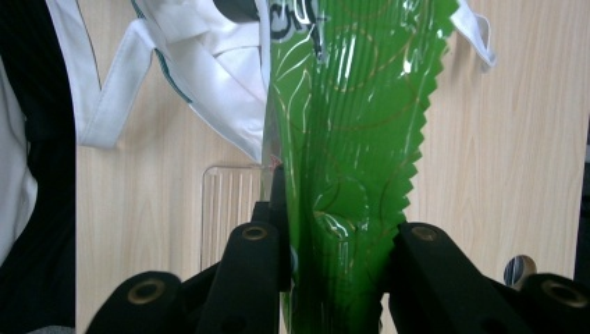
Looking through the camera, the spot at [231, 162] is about 31.2 centimeters away.
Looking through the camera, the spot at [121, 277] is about 30.1 centimeters away.
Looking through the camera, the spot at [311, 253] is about 7.2 centimeters away.
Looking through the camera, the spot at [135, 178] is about 29.7 centimeters away.
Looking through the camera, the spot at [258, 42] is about 29.5 centimeters away.
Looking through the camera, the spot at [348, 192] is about 6.7 centimeters away.
